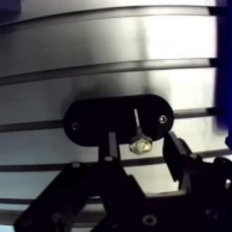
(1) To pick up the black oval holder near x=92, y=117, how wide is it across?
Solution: 43mm
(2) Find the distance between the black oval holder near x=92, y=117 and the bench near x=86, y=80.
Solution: 34mm
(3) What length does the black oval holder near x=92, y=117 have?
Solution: 105mm
